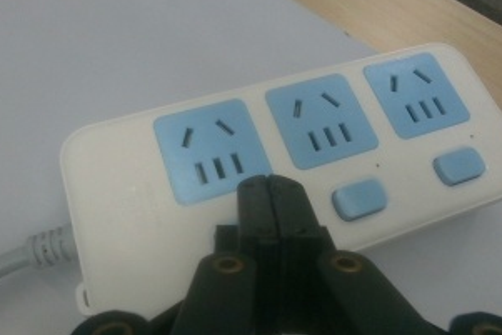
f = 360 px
If you rotated this photo by 180 degrees, would the light-blue button near (359, 199) be the higher of the two, compared with the power strip? yes
If a hand at the photo's centre retreats from the power strip, does it go right or left? left
